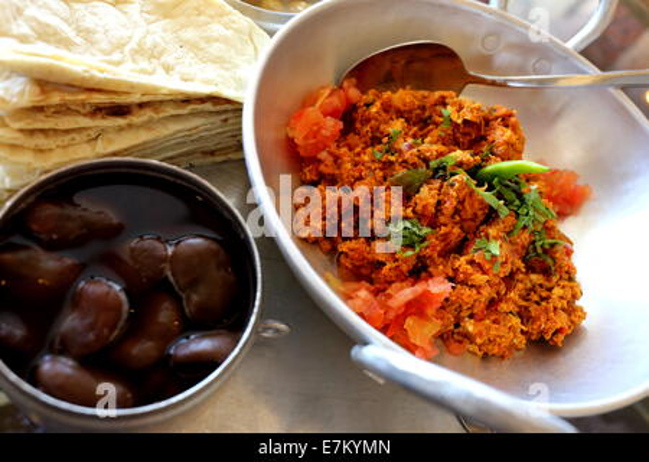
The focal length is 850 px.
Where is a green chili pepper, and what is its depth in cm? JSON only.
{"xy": [509, 169], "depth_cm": 30.2}
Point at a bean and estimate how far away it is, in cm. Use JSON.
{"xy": [69, 224], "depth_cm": 25.9}
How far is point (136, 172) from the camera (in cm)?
27.1
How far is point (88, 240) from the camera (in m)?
0.260
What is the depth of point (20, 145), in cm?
27.9
